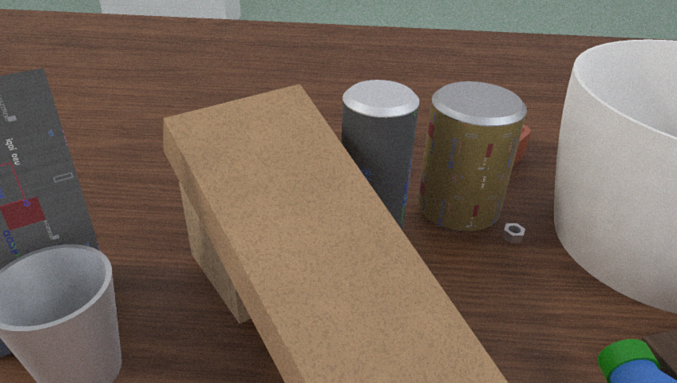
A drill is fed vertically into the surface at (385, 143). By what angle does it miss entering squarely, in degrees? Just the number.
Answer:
90
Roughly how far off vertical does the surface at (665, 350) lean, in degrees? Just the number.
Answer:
90
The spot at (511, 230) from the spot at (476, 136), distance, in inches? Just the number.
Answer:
4.2
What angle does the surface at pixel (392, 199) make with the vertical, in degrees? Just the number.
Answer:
0
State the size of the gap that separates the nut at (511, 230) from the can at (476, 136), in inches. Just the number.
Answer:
0.4
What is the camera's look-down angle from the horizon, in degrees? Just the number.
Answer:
35
